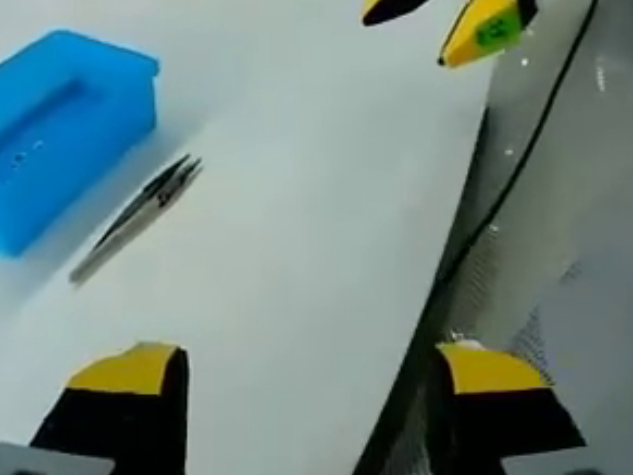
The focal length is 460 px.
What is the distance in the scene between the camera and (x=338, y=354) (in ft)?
0.76

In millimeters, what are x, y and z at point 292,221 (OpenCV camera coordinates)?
(-15, -10, 283)

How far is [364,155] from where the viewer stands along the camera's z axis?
1.075 feet

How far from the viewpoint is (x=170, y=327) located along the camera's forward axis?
22.9 centimetres

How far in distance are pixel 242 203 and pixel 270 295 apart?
0.07m

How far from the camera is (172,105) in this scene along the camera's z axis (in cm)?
34.1

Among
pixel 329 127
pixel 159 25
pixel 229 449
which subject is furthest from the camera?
pixel 159 25

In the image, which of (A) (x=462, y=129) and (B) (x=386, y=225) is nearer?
(B) (x=386, y=225)

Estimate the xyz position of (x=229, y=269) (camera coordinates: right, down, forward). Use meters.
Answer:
(-0.049, 0.019, 0.257)

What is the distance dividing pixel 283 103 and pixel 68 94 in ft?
0.61

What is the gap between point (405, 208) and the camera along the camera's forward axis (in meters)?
0.30

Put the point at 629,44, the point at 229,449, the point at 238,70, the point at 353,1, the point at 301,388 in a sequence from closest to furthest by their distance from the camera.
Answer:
the point at 229,449 < the point at 301,388 < the point at 629,44 < the point at 238,70 < the point at 353,1

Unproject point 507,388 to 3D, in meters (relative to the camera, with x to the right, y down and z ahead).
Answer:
(0.041, 0.034, 0.091)

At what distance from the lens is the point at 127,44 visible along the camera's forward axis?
0.39 metres

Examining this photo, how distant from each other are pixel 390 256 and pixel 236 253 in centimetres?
9.1

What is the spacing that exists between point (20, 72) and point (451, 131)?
351 mm

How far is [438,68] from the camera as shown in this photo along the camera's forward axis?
0.42 metres

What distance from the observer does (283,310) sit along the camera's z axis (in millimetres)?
245

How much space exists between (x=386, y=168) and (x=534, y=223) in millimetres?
111

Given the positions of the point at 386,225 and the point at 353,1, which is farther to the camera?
the point at 353,1

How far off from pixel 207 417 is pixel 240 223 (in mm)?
121

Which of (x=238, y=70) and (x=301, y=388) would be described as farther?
(x=238, y=70)

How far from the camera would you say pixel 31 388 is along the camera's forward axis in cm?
19.4
